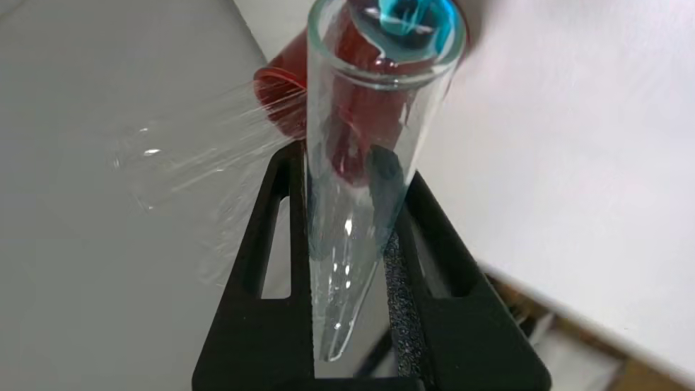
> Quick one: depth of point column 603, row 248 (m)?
0.318
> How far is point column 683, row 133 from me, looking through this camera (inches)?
8.2
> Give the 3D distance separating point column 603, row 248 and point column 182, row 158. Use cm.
34.6
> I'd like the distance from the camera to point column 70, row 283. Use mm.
385
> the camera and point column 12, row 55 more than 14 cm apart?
yes
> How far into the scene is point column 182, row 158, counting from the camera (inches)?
16.5
